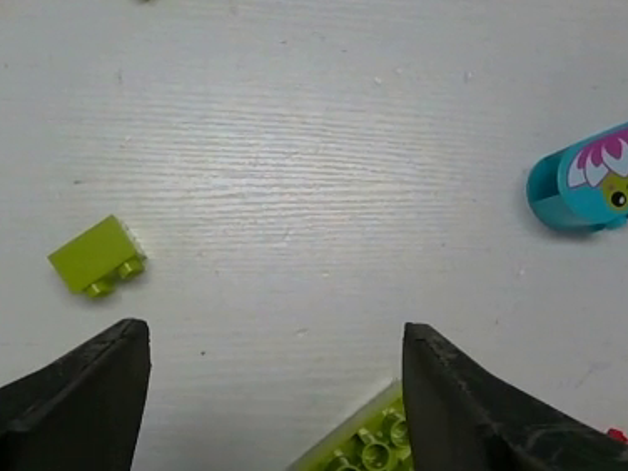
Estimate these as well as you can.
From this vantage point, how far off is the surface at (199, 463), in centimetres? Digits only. 29.2
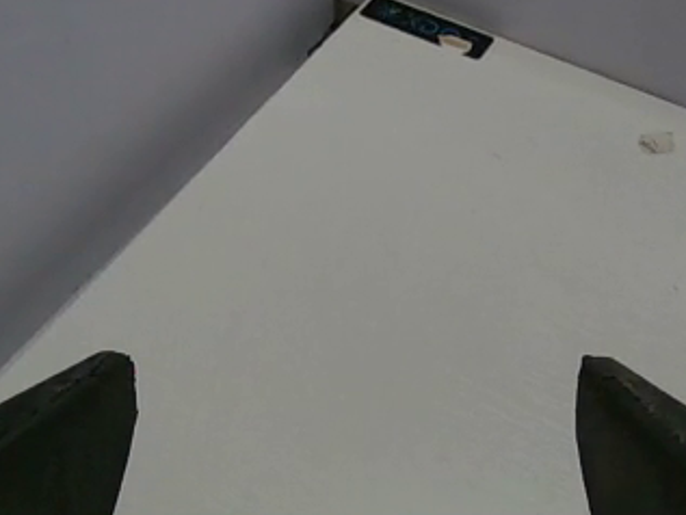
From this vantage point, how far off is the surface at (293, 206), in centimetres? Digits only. 57.5
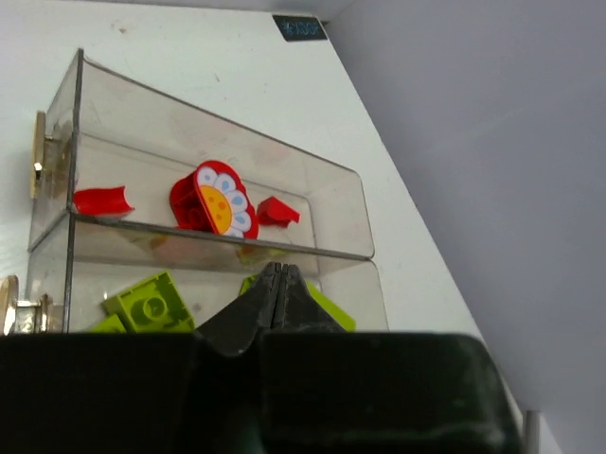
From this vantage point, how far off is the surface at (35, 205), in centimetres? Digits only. 18.8
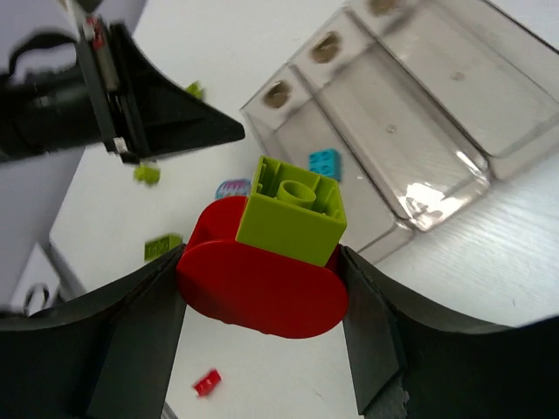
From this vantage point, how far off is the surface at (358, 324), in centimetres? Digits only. 11.0
